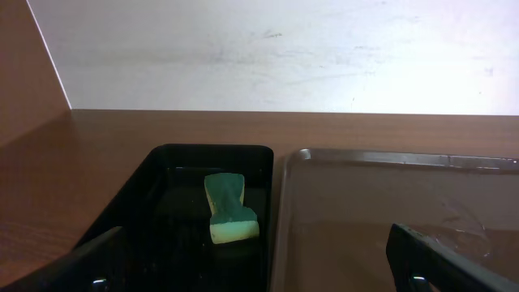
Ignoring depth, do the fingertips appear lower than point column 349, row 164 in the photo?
Yes.
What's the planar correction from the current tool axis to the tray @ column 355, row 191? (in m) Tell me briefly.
Go 0.134 metres right and 0.147 metres down.
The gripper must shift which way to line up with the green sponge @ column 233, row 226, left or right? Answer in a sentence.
To bring the tool in line with the green sponge @ column 233, row 226, nudge it left.
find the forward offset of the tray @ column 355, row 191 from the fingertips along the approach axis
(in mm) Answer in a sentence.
The fingertips would draw level with the tray @ column 355, row 191 after a forward move of 235 millimetres.
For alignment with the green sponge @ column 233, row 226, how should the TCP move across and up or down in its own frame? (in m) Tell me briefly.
Move the gripper 0.030 metres left and 0.133 metres down.
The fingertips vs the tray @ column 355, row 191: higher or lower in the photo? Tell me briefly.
In the photo, the fingertips appear lower than the tray @ column 355, row 191.
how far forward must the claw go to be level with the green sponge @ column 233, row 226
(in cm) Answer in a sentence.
To be level with the green sponge @ column 233, row 226, the gripper must still advance 14.9 centimetres.
